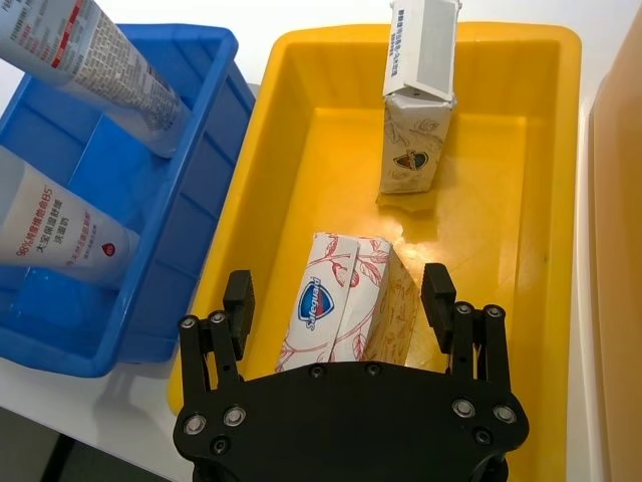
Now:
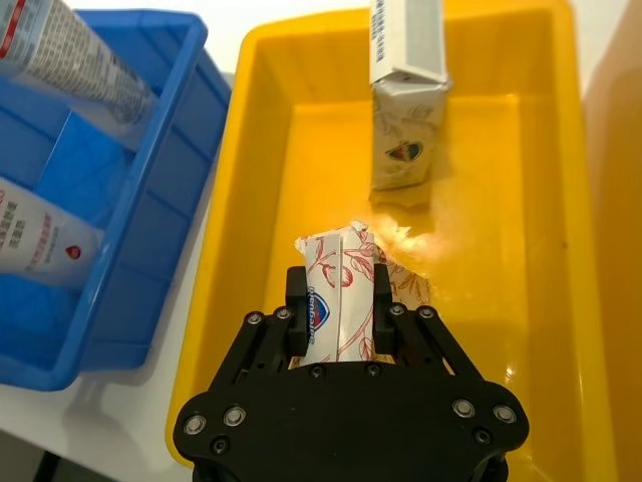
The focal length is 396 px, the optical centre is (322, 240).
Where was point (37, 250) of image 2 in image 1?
[78, 246]
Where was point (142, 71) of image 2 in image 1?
[173, 81]
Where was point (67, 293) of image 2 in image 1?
[97, 289]
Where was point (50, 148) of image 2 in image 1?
[81, 151]
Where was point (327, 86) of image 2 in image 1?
[348, 96]
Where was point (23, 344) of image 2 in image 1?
[59, 336]
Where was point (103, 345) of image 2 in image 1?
[137, 337]
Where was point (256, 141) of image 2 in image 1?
[282, 147]
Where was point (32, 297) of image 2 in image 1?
[63, 293]
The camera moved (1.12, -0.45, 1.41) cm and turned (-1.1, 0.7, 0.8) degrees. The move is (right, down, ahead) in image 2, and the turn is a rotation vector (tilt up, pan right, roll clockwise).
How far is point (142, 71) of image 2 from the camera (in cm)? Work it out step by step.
In image 1: (173, 81)
Lens distortion: small
Without the rotation = (173, 81) rotated by (1.1, -0.7, -0.8) degrees = (164, 73)
Disparity in x = 164 − 142 = 22 px
Pixels from centre = 164 − 322 = -158 px
Depth = (focal length × move right − pixels from centre × move ahead) / disparity = (396 × 1.12 − (-158) × 1.41) / 22 = (443.52 − (-222.78)) / 22 = 666.3 / 22 = 30.3 cm
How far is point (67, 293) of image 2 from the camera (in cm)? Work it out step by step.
In image 1: (97, 289)
Lens distortion: small
Without the rotation = (97, 289) rotated by (1.1, -0.7, -0.8) degrees = (92, 285)
Disparity in x = 92 − 67 = 25 px
Pixels from centre = 92 − 322 = -230 px
Depth = (focal length × move right − pixels from centre × move ahead) / disparity = (396 × 1.12 − (-230) × 1.41) / 25 = (443.52 − (-324.3)) / 25 = 767.82 / 25 = 30.7 cm
